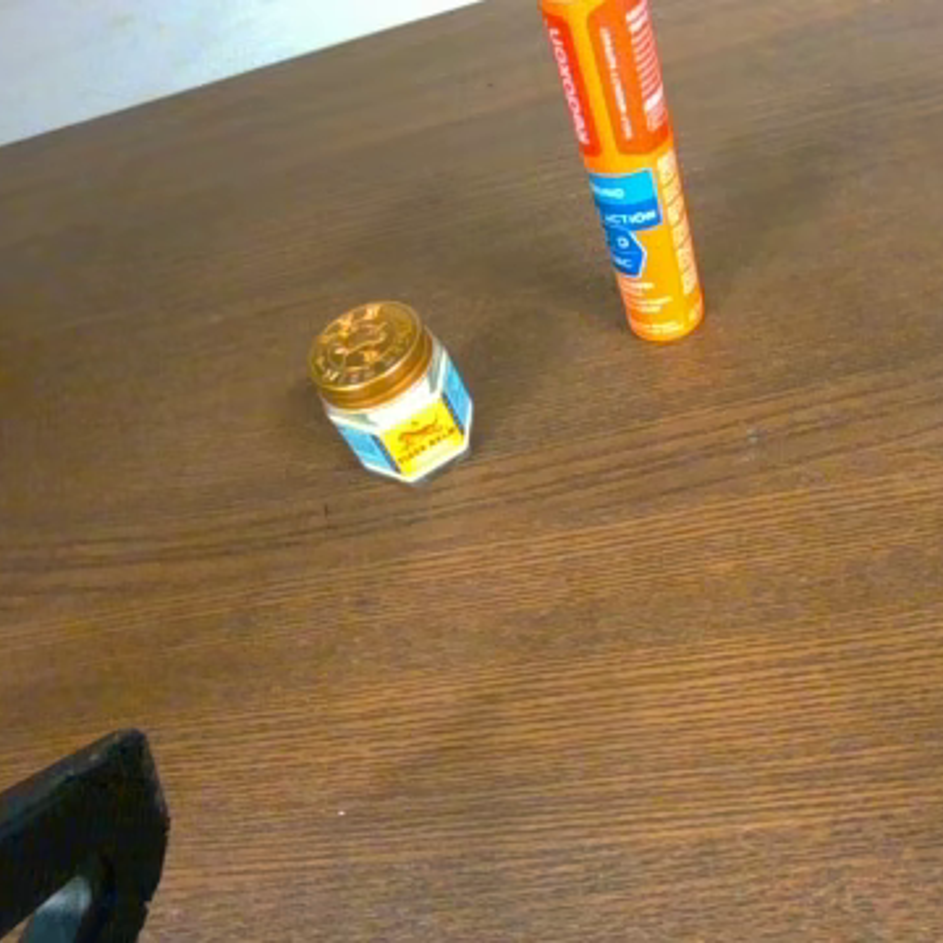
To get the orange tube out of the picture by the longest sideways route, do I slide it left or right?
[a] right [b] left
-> b
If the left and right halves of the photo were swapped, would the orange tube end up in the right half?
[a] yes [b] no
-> b
